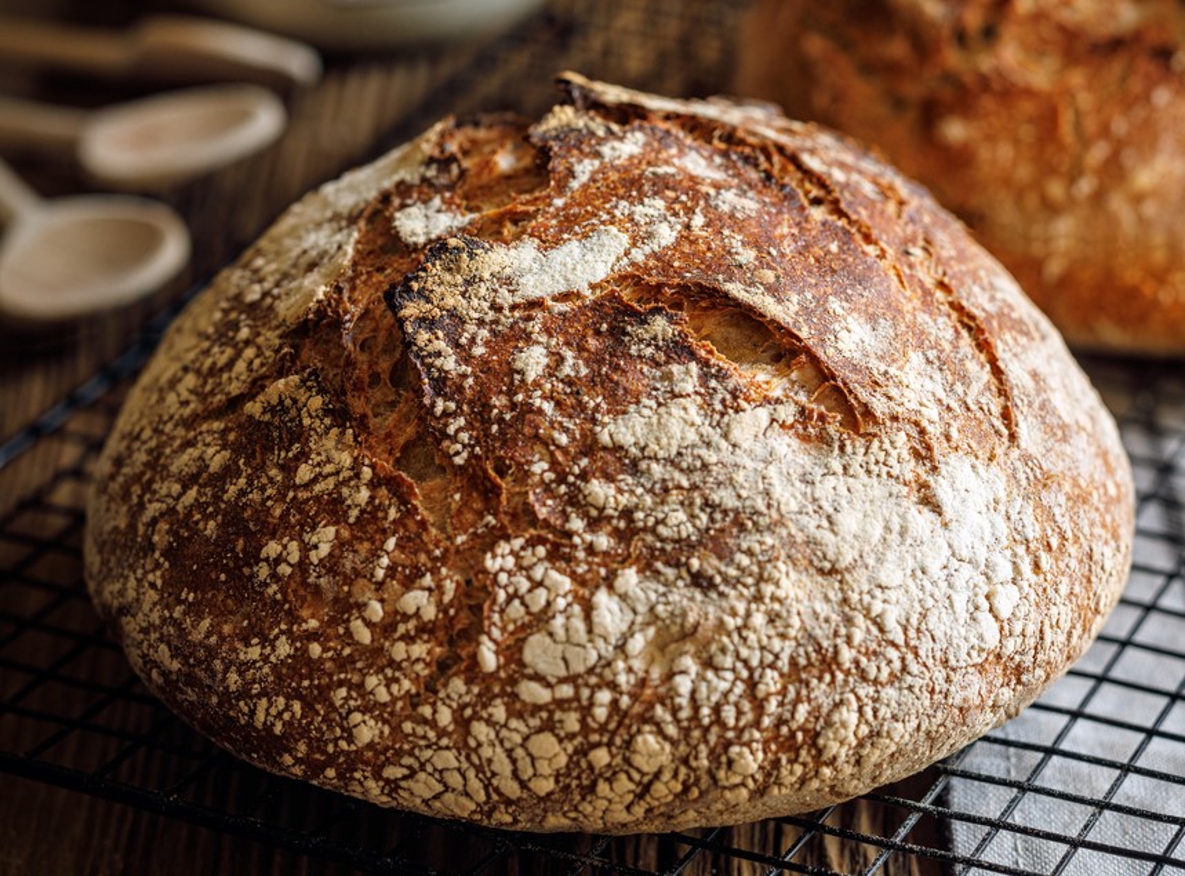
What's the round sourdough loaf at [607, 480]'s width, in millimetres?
Maybe 224 mm.

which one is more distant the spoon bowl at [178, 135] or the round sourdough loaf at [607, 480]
I think the spoon bowl.

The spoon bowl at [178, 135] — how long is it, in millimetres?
Roughly 71 mm at its longest.

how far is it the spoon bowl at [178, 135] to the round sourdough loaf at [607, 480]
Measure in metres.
Looks like 0.294 m.

